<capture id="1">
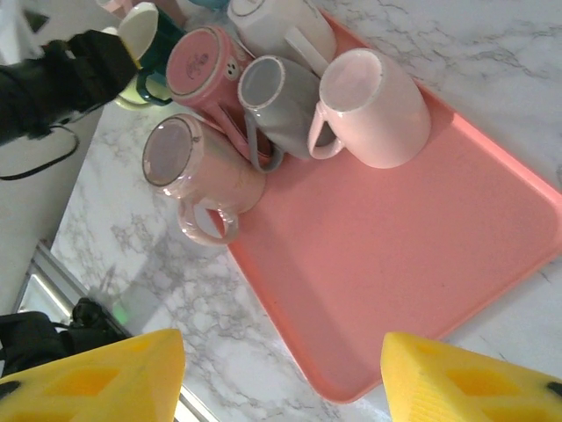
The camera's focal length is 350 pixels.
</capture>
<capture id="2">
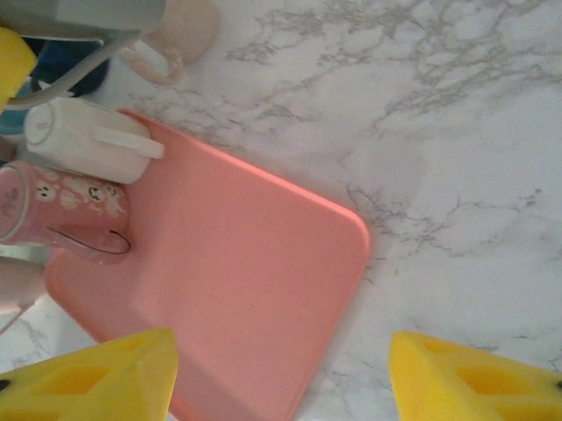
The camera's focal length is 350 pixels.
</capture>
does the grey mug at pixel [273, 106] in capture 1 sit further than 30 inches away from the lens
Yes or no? no
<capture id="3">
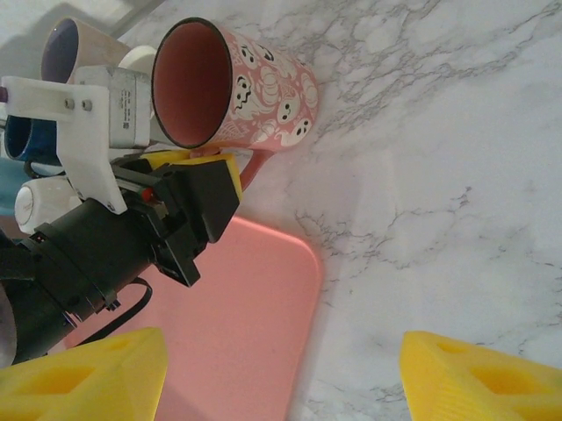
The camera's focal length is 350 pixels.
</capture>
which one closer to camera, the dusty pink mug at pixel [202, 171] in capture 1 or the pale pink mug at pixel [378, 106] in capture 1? the pale pink mug
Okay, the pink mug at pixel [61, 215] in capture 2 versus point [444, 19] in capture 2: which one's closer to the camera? point [444, 19] in capture 2
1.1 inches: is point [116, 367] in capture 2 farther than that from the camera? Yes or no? yes
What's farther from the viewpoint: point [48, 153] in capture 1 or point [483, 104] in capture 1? point [48, 153] in capture 1
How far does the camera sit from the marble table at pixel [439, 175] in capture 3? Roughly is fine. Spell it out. ten inches
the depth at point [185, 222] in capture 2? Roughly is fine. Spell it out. fifteen inches
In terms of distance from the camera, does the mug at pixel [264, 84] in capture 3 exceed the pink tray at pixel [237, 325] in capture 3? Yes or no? no
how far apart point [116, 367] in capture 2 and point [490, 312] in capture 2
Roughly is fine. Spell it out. eleven inches
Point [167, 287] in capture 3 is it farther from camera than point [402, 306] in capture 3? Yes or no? yes
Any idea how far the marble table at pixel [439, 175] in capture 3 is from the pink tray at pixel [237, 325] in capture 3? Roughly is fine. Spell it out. nine inches
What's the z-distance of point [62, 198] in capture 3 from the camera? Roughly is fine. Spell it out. fifteen inches
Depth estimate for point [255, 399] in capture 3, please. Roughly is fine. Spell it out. thirteen inches
